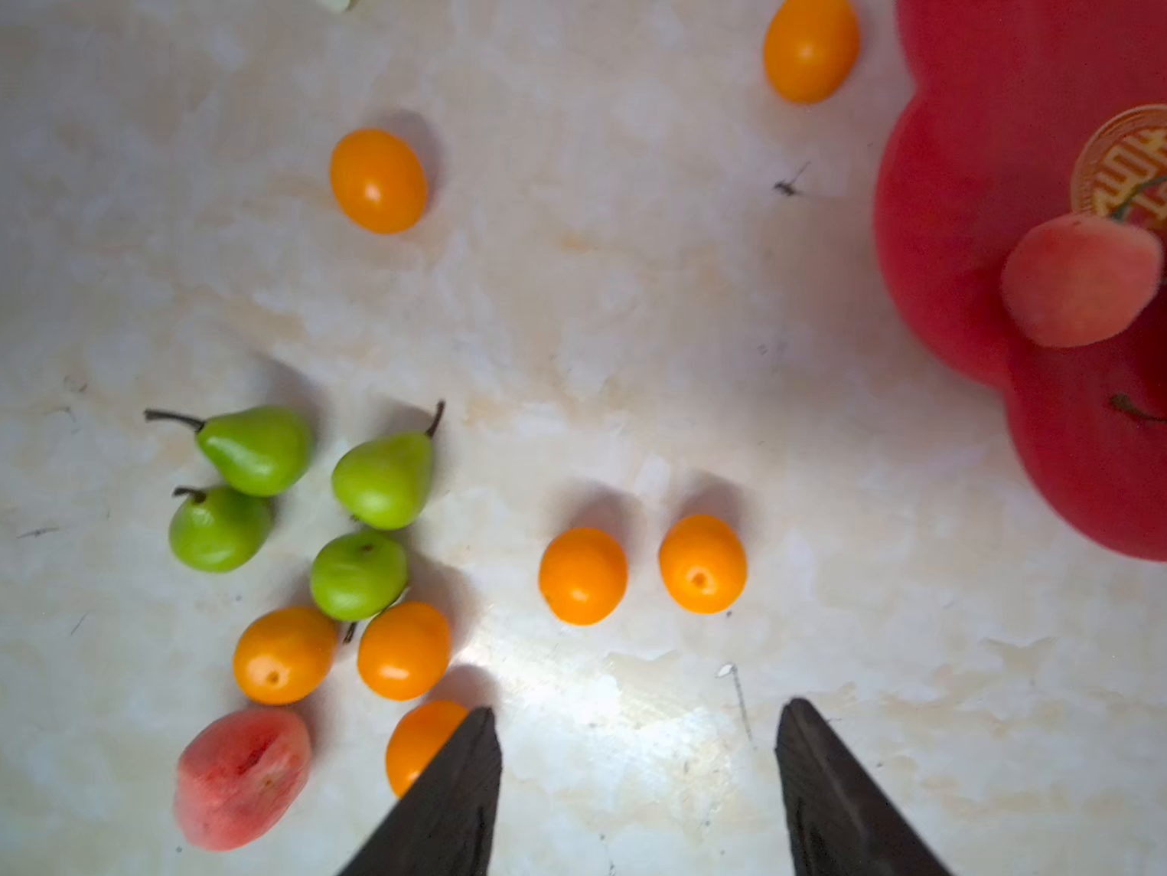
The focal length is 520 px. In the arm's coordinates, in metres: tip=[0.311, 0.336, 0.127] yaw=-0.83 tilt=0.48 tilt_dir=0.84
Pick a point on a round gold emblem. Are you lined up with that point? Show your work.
Round gold emblem: at (1145, 159)
Going straight down, the gripper lands at: (649, 575)
Error right in the image ≈ 0.189 m
Error up in the image ≈ 0.149 m
Image right, in the arm's axes = (cos(yaw), sin(yaw)) = (cos(-0.83), sin(-0.83)) = (0.675, -0.738)
Image up, in the arm's axes = (-sin(yaw), cos(yaw)) = (0.738, 0.675)
Move = error right * image right + error up * image up = 0.189 * (0.675, -0.738) + 0.149 * (0.738, 0.675) = (0.238, -0.039) m
Target = tip + move = (0.311, 0.336) + (0.238, -0.039) = (0.549, 0.297) m
Distance to move = sqrt(0.238^2 + (-0.039)^2) = 0.241 m
Lined up (within 0.02 m)? 0.241 >= 0.02, so no
